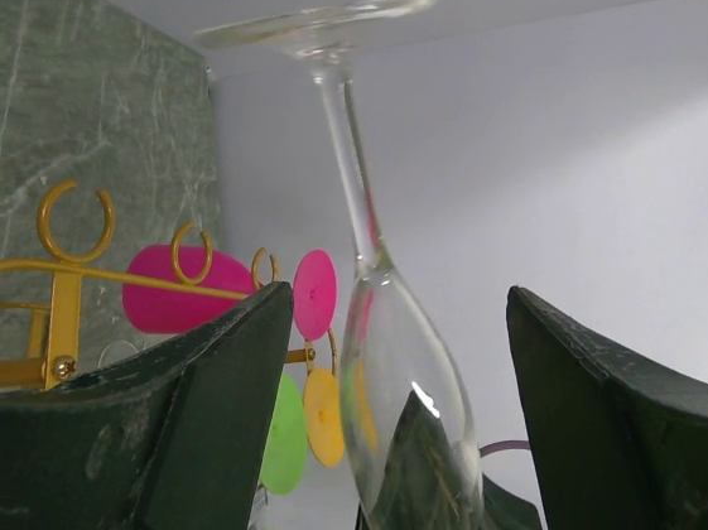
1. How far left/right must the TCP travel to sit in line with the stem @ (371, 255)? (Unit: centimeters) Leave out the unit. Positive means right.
-1.2
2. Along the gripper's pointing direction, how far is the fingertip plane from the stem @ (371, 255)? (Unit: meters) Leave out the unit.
0.023
